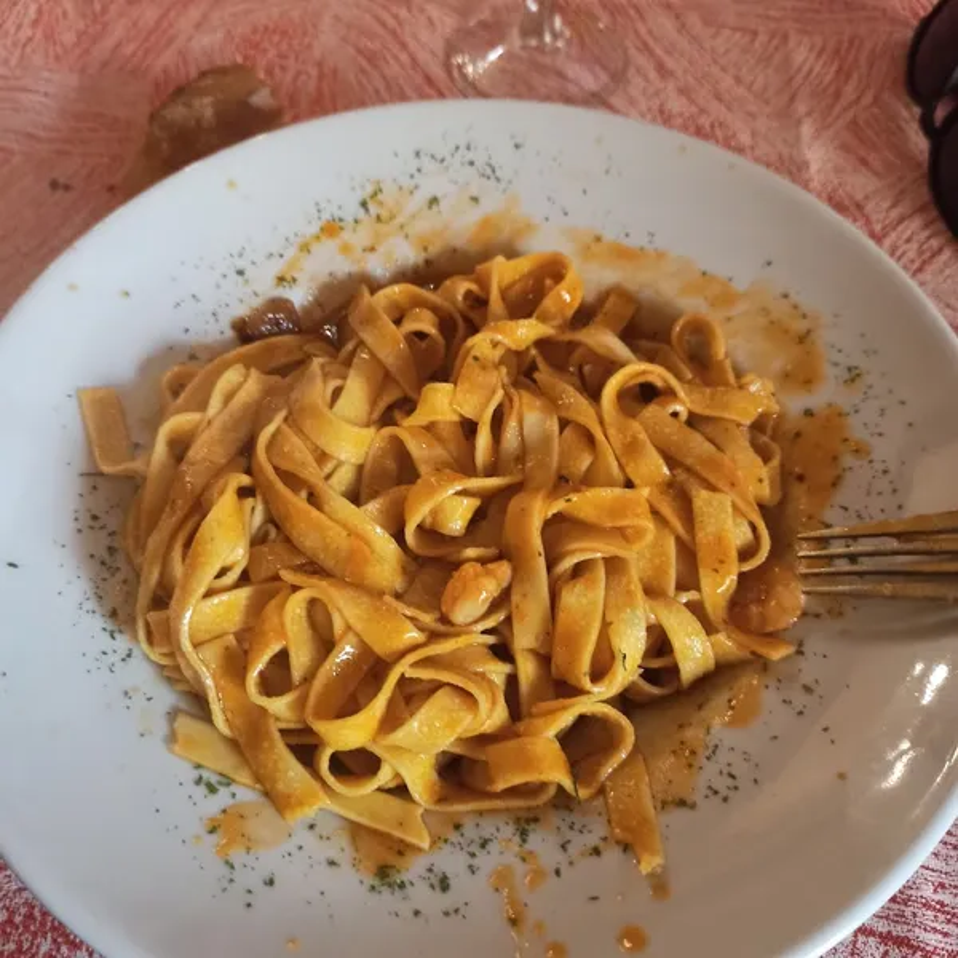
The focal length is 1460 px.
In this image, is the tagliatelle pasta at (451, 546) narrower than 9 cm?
no
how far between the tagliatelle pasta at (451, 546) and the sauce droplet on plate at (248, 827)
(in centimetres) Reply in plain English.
About 9.9 cm.
